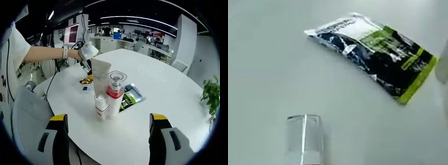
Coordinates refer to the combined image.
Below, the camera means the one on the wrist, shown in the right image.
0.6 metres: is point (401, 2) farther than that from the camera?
no

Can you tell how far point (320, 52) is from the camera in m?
0.213 metres, roughly.

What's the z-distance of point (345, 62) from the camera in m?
It's 0.203 metres away.

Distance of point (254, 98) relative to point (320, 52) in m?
~0.098 metres

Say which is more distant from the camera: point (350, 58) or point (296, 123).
Farther: point (350, 58)

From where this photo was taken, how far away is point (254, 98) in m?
Somewhere near 0.161 metres.

